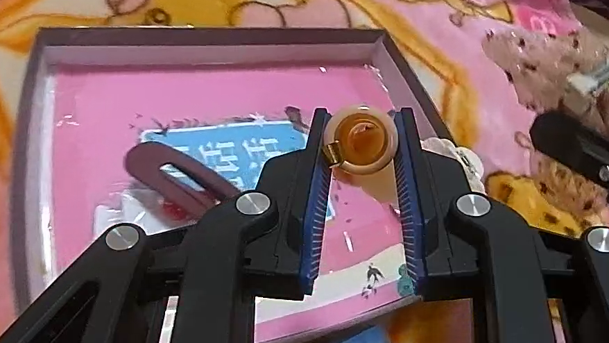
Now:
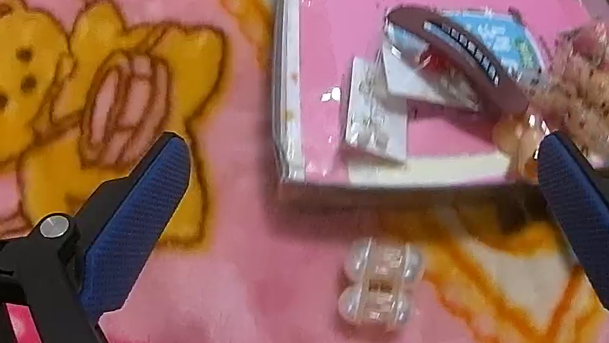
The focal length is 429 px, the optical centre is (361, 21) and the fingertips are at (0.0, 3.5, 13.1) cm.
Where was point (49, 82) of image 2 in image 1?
out of view
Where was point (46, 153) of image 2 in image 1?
out of view
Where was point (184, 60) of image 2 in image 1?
out of view
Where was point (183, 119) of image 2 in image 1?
out of view
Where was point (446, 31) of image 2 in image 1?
[186, 171]
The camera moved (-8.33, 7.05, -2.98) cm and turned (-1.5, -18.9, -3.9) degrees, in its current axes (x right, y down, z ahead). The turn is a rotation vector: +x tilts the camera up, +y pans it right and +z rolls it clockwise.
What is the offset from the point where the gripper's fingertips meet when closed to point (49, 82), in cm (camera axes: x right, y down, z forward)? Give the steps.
Match in image 1: out of view, so can't triangulate
Depth by eye ≈ 21.9 cm
Right of the camera ≈ -20.0 cm
Down from the camera ≈ 3.9 cm
Offset = (right, down, depth) − fingertips = (-20.0, 3.9, 21.9) − (0.0, 3.5, 13.1) = (-20.0, 0.4, 8.8) cm
Would closing now pinch that exact spot? no
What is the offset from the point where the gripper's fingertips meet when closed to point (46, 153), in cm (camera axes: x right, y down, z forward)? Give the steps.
Match in image 1: out of view, so can't triangulate
Depth by eye ≈ 18.6 cm
Right of the camera ≈ -17.9 cm
Down from the camera ≈ 7.5 cm
Offset = (right, down, depth) − fingertips = (-17.9, 7.5, 18.6) − (0.0, 3.5, 13.1) = (-17.9, 4.0, 5.5) cm
Would closing now pinch that exact spot? no
